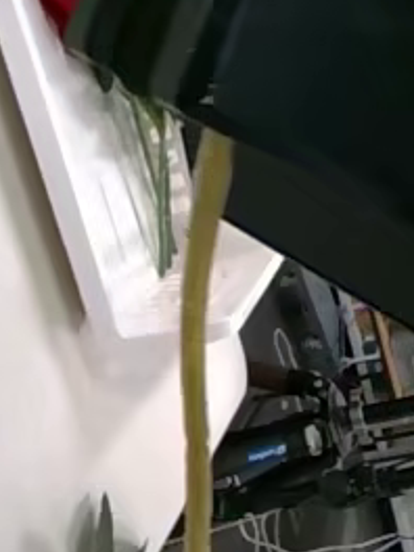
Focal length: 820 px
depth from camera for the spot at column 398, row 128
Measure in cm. 9.9 centimetres or so.
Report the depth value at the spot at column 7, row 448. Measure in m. The depth is 0.532 metres.
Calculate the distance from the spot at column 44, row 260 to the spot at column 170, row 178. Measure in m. Straight line: 0.250 metres.
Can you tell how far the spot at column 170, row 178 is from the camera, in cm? 84.4 centimetres, roughly.
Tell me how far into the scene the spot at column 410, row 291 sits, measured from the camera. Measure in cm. Depth: 12.2 centimetres.
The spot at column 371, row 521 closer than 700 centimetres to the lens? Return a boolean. true
